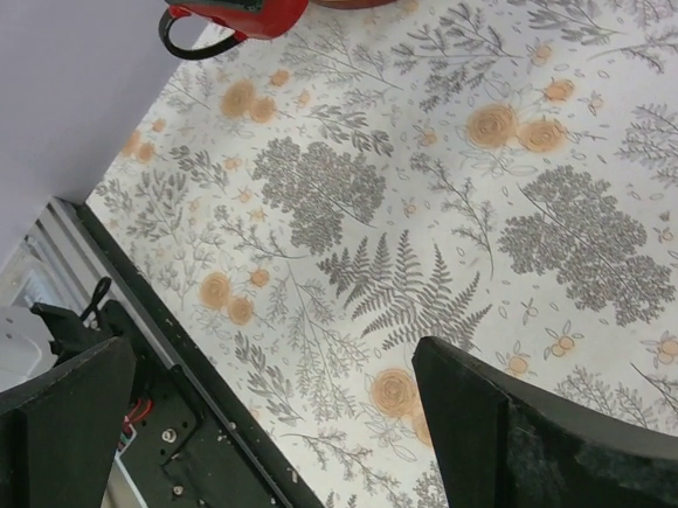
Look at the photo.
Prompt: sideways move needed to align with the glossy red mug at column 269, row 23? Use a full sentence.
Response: The side-to-side move that centers the gripper on the glossy red mug at column 269, row 23 is 0.4 centimeters left.

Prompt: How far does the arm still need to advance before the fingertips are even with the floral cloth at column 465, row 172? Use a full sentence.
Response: To be level with the floral cloth at column 465, row 172, the gripper must still advance 26.6 centimeters.

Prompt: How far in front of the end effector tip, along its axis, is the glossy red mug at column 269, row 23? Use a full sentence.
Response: To be level with the glossy red mug at column 269, row 23, the gripper must still advance 29.9 centimeters.

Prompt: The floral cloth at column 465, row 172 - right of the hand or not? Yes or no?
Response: Yes

